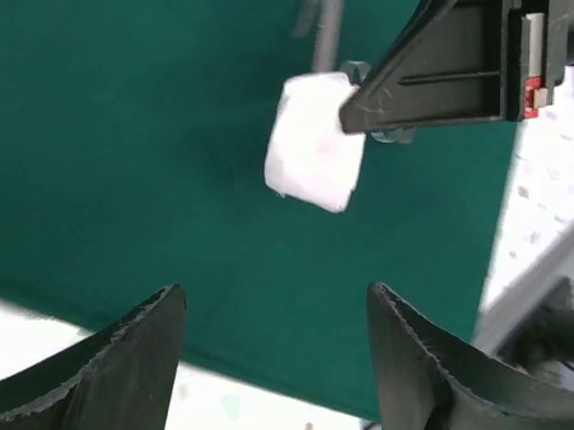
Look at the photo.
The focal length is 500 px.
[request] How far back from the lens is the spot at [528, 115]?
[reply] 23.4 centimeters
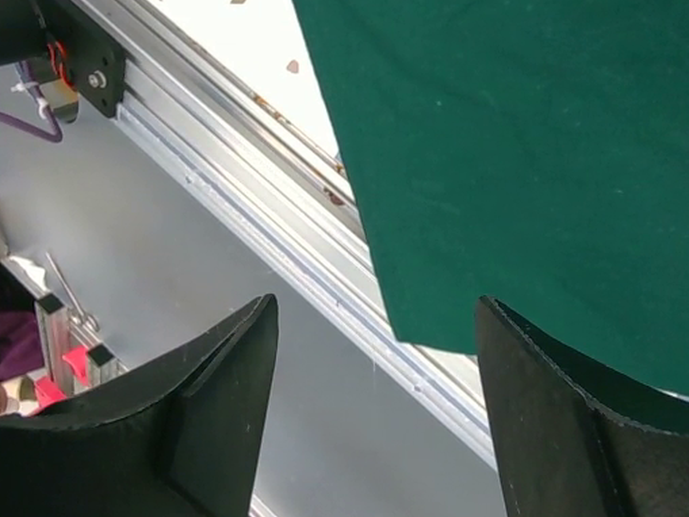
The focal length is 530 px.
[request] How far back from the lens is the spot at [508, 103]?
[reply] 24.2 centimeters
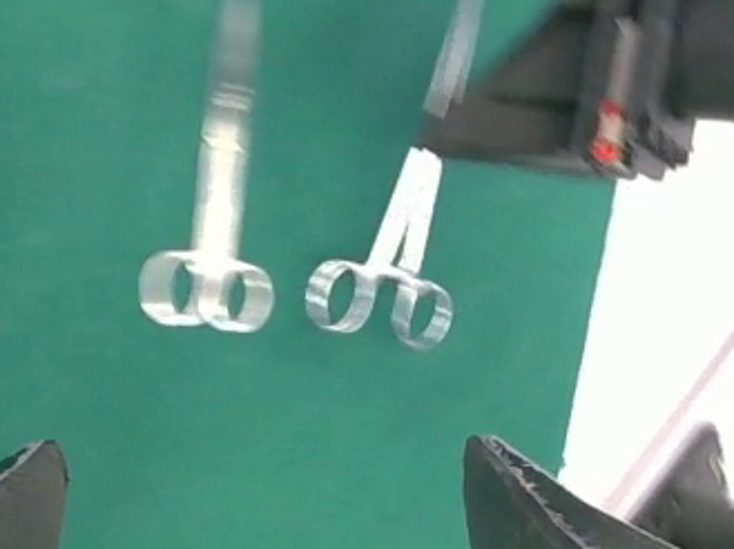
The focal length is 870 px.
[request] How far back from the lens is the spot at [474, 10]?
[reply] 46.0 centimeters
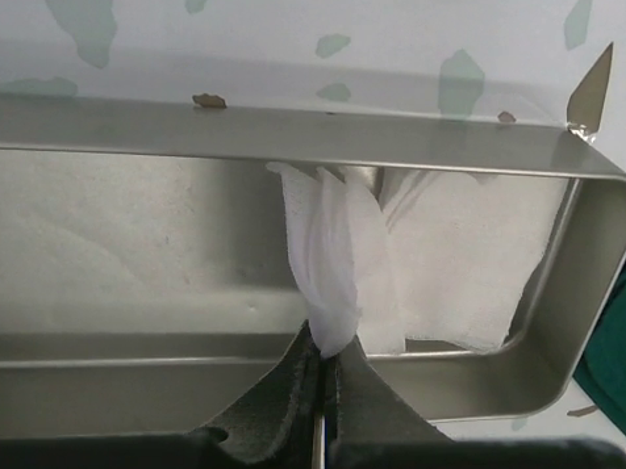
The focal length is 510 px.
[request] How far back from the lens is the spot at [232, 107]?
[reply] 13.0 centimeters
